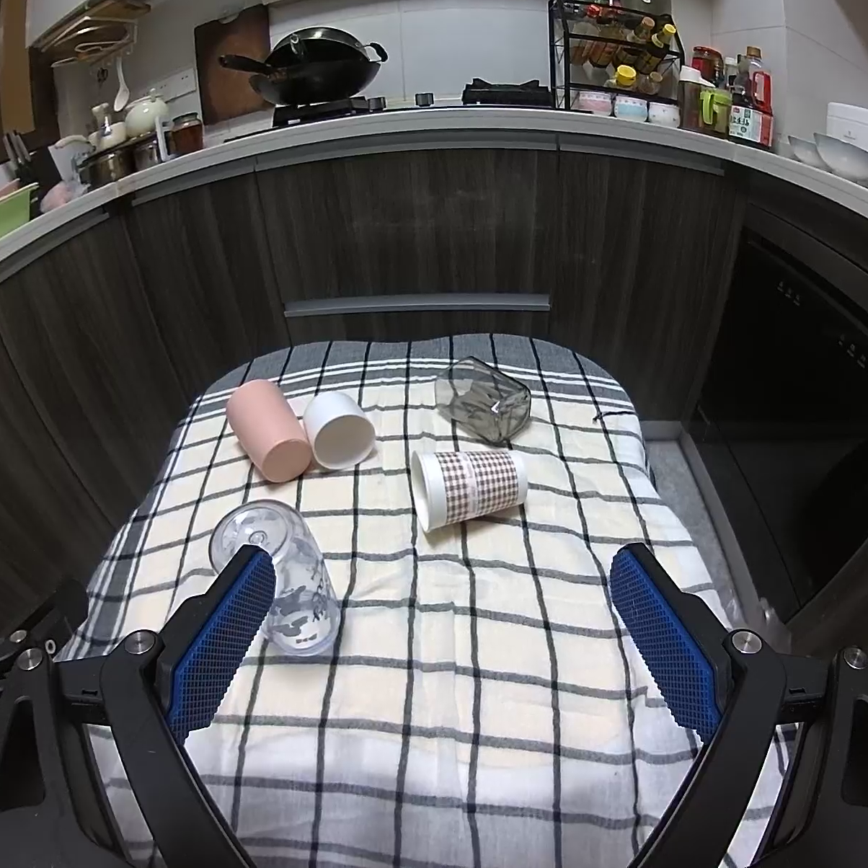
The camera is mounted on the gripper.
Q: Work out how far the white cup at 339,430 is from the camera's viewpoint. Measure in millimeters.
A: Around 438 mm
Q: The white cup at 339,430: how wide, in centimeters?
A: Around 6.5 cm
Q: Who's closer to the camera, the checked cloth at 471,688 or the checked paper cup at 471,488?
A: The checked cloth
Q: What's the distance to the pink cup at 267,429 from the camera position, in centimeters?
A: Around 42.9 cm
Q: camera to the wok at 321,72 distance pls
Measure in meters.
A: Around 0.735 m
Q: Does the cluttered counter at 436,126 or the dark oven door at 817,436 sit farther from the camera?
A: The cluttered counter
